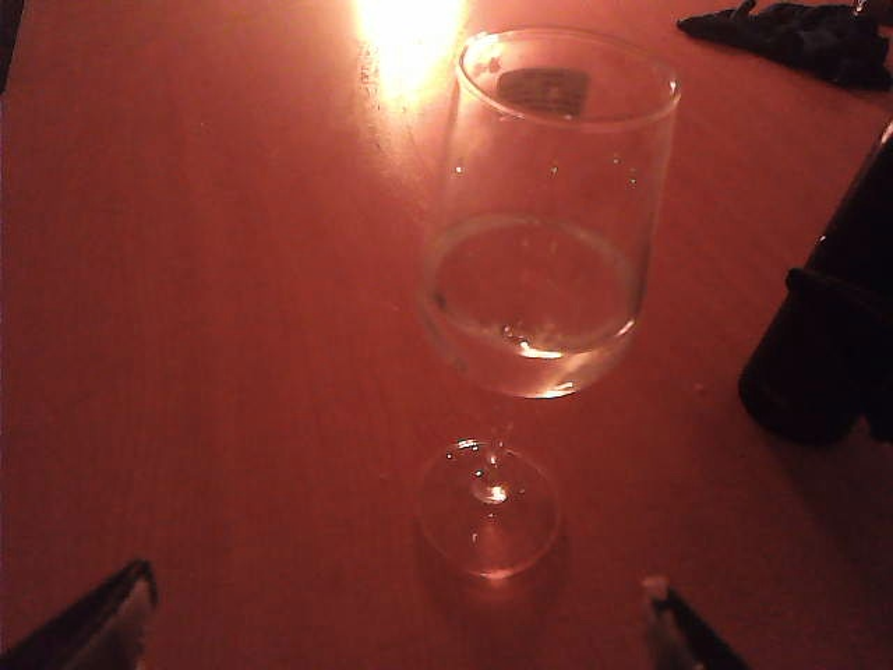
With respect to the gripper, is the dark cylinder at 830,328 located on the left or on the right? right
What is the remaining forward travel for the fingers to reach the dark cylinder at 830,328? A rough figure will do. approximately 21 centimetres
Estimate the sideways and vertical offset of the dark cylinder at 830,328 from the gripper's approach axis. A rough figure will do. 19 centimetres to the right / 7 centimetres down
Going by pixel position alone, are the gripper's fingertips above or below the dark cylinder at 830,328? below
